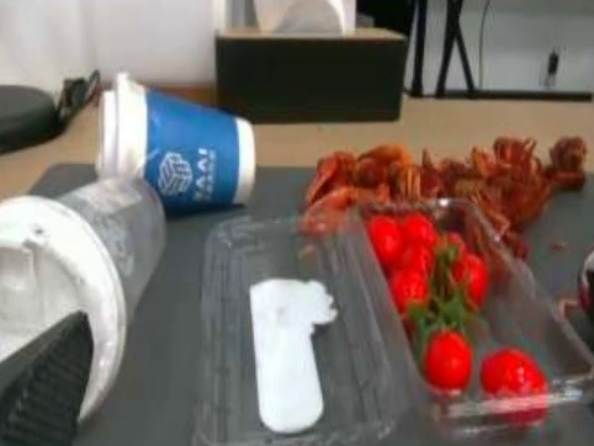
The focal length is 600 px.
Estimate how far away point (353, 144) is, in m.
0.68
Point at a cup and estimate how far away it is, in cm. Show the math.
Position in the image: (190, 152)
Edges: (100, 125), (253, 183)
Size in pixels = √((253 - 100)² + (183 - 125)²) = 164 px
Physical size ≈ 12.9 cm
Distance from the camera = focal length · physical size / size in pixels = 600 · 12.9 / 164 = 47.2 cm
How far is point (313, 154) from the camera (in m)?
0.66
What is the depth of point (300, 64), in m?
0.71
